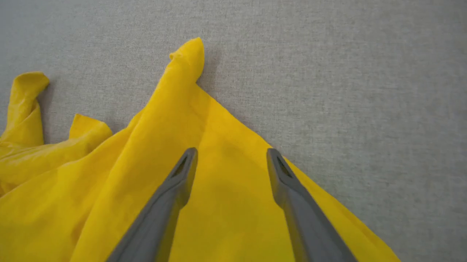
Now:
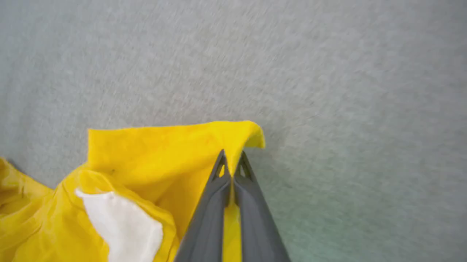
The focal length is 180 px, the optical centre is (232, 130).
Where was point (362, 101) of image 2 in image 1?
[194, 30]
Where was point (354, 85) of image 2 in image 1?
[188, 24]
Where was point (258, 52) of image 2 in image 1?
[134, 29]
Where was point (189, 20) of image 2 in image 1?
[93, 28]
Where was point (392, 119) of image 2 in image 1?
[211, 32]
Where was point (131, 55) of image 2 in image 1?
[59, 60]
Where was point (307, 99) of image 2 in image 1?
[163, 41]
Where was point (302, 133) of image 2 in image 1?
[163, 58]
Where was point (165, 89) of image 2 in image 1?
[81, 69]
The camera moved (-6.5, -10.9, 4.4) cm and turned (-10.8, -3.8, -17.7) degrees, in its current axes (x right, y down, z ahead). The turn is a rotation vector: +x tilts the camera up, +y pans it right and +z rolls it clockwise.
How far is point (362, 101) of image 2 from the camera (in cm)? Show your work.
In image 1: (194, 30)
Lens distortion: small
Corrected for the turn = (194, 30) rotated by (10.8, 3.8, 17.7) degrees = (244, -25)
Shift in y = -25 - 101 = -126 px
Pixels from centre = -25 - 130 = -155 px
Depth = (focal length * move down - pixels from centre * move ahead) / shift = (180 * (-10.9) - (-155) * 4.4) / (-126) = (-1962 - (-682)) / (-126) = -1280 / (-126) = 10.2 cm
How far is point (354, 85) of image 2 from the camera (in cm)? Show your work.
In image 1: (188, 24)
Lens distortion: small
Corrected for the turn = (188, 24) rotated by (10.8, 3.8, 17.7) degrees = (239, -35)
Shift in y = -35 - 85 = -120 px
Pixels from centre = -35 - 130 = -165 px
Depth = (focal length * move down - pixels from centre * move ahead) / shift = (180 * (-10.9) - (-165) * 4.4) / (-120) = (-1962 - (-726)) / (-120) = -1236 / (-120) = 10.3 cm
